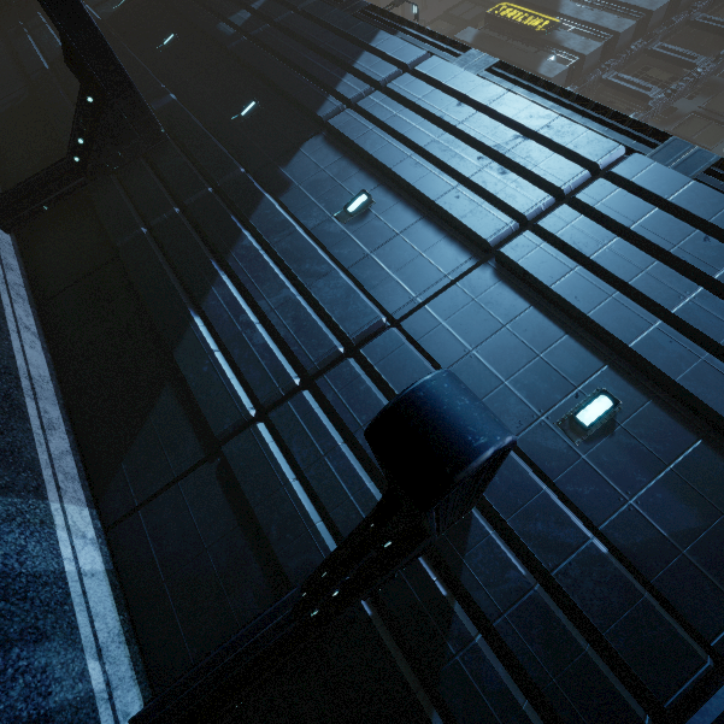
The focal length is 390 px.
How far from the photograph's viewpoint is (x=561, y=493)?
5369 millimetres

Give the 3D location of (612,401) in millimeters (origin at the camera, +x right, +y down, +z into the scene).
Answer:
(3653, 587, 5635)

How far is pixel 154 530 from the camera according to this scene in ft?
19.9

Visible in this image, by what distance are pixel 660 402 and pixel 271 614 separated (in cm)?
613

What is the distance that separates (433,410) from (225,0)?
19.3m

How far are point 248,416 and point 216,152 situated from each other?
7622 mm

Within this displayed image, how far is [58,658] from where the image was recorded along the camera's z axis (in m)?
4.33

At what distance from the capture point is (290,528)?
18.1 feet

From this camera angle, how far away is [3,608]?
4.16 m

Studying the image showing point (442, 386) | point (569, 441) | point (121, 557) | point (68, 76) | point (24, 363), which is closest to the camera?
point (442, 386)

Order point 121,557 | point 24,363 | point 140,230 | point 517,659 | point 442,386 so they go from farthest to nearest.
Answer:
point 140,230, point 24,363, point 121,557, point 517,659, point 442,386

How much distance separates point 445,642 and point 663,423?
4.23 meters

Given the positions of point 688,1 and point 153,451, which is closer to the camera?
point 153,451

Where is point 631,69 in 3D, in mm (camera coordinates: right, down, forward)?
(19209, -20823, 27958)

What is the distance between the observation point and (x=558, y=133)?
823 cm

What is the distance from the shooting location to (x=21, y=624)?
4.22m

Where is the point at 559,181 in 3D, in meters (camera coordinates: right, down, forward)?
(3.85, -3.52, 7.62)

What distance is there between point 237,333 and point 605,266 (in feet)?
21.7

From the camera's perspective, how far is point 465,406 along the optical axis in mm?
2192

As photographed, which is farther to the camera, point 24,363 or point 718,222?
point 24,363

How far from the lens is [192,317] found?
7710 millimetres

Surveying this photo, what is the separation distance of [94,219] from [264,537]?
9601 mm

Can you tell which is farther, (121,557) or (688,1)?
(688,1)
